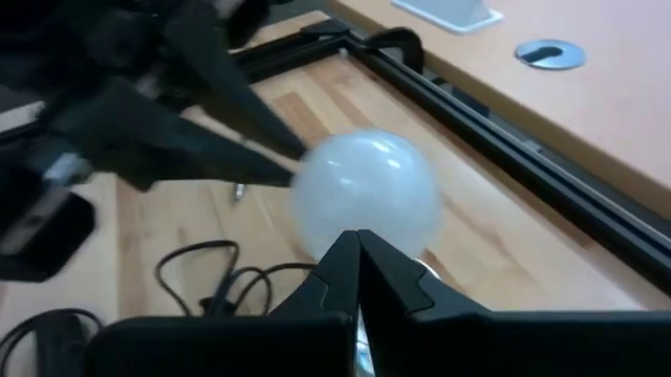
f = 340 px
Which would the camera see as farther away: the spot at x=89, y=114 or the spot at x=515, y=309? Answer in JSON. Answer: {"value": "spot at x=515, y=309"}
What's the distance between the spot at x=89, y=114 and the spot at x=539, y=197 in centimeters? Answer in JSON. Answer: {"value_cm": 30.0}
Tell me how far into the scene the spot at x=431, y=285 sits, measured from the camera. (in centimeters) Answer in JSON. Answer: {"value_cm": 7.0}
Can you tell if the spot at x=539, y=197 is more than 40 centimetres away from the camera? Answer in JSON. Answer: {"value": false}
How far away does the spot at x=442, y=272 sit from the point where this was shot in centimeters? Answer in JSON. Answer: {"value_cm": 24.4}
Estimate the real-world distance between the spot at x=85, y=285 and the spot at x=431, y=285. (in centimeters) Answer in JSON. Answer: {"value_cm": 31.2}
